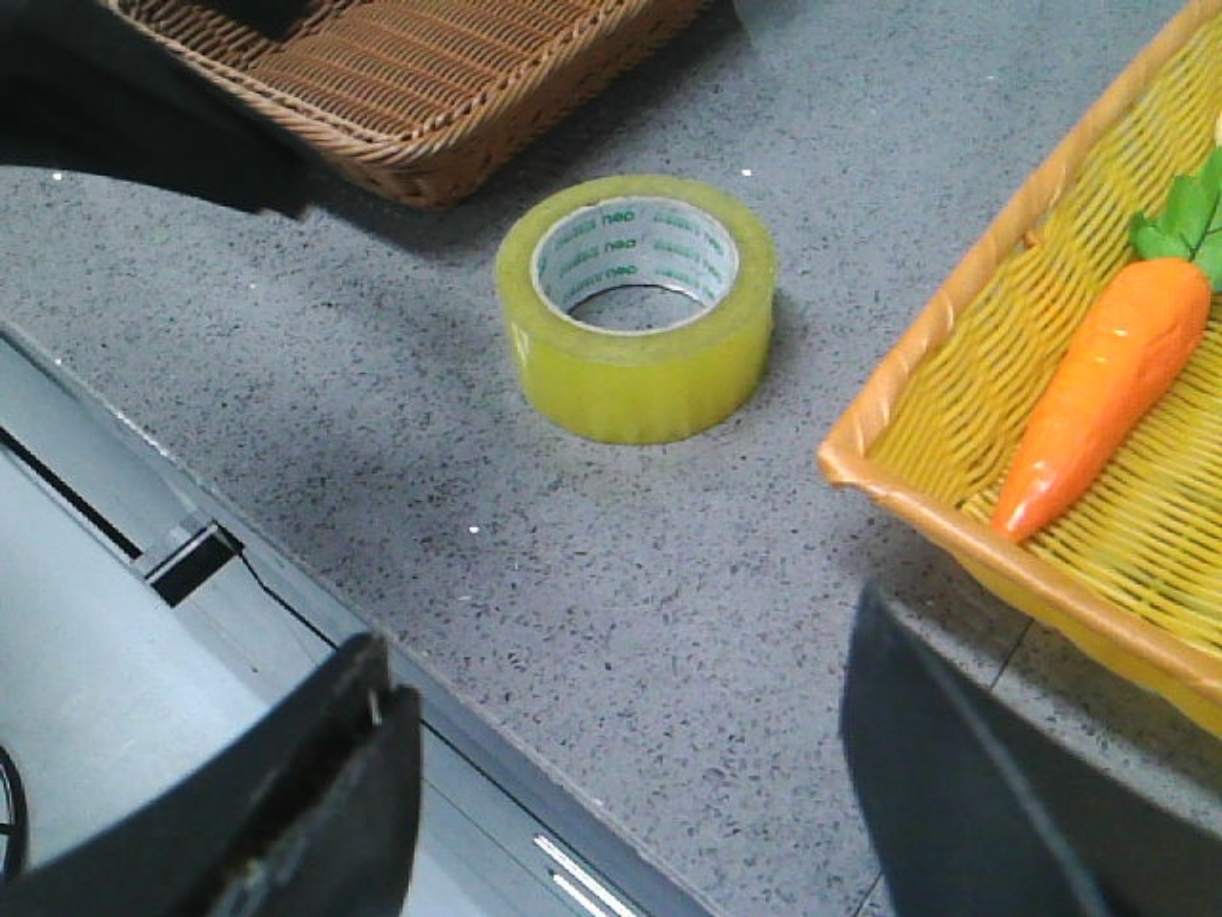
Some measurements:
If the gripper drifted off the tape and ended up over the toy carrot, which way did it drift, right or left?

right

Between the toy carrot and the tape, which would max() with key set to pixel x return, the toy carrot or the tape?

the toy carrot

